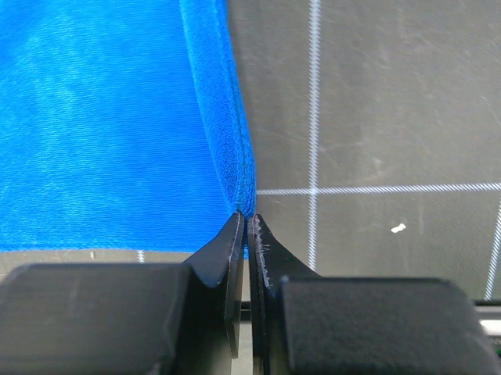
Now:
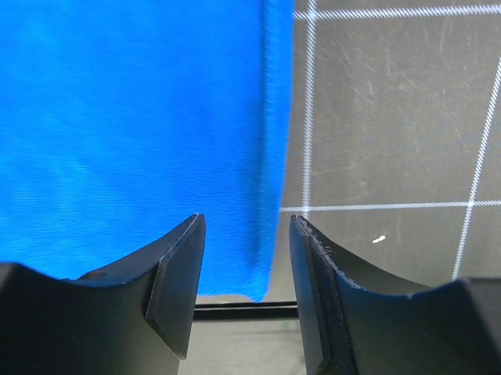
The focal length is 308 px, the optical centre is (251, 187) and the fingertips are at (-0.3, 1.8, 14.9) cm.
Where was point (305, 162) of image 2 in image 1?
[312, 137]
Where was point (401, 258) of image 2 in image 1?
[426, 251]
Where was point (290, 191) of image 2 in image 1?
[296, 169]
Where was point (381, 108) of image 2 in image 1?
[396, 74]
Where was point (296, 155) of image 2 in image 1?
[301, 128]
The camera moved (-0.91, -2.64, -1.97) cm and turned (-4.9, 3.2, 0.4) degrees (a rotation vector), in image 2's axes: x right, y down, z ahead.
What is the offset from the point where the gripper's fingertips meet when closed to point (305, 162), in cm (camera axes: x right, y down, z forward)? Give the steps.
Same point in image 1: (312, 137)
Lens distortion: small
With the camera's turn undone = (312, 137) rotated by (4.9, -3.2, -0.4) degrees = (295, 110)
Parallax in y = 110 − 162 = -52 px
Pixels from centre = 110 − 187 = -77 px
Depth = (focal length × move down − pixels from centre × move ahead) / parallax = (308 × (-2.64) − (-77) × (-1.97)) / (-52) = (-813.12 − 151.69) / (-52) = -964.81 / (-52) = 18.6 cm
Right of the camera = (x − centre x) × depth / focal length = (305 − 251) × 18.6 / 308 = 3.3 cm
Down from the camera = (y − centre y) × depth / focal length = (162 − 187) × 18.6 / 308 = -1.5 cm
From the fingertips = (right, down, depth) − fingertips = (3.3, -1.5, 18.6) − (-0.3, 1.8, 14.9) = (3.6, -3.3, 3.7) cm
Between the fingers? no
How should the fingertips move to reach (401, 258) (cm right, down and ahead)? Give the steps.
Same point in image 1: (426, 251)
Lens distortion: small
With the camera's turn undone = (426, 251) rotated by (4.9, -3.2, -0.4) degrees = (402, 221)
Parallax in y = 221 − 258 = -37 px
Pixels from centre = 221 − 187 = 34 px
Depth = (focal length × move down − pixels from centre × move ahead) / parallax = (308 × (-2.64) − 34 × (-1.97)) / (-37) = (-813.12 − (-66.98)) / (-37) = -746.14 / (-37) = 20.2 cm
Right of the camera ≈ 10.0 cm
Down from the camera ≈ 4.7 cm
From the fingertips = (right, down, depth) − fingertips = (10.0, 4.7, 20.2) − (-0.3, 1.8, 14.9) = (10.3, 2.9, 5.3) cm
Between the fingers? no
